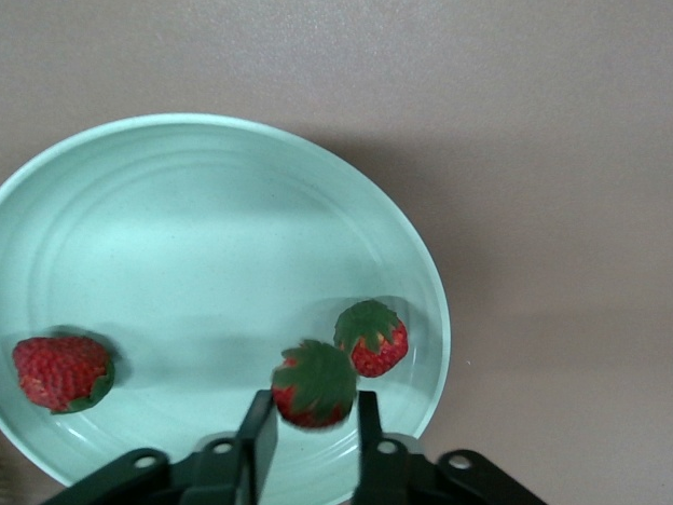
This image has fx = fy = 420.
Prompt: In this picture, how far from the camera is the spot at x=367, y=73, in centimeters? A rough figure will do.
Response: Approximately 16cm.

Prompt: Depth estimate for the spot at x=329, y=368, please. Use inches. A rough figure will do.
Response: Somewhere near 6in.

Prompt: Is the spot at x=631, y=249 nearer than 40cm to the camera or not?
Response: Yes

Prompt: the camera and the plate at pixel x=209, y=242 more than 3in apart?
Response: Yes

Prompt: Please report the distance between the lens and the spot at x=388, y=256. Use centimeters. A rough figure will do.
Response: It's 18cm away.

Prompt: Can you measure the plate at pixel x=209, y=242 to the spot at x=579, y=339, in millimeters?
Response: Estimated: 186mm.

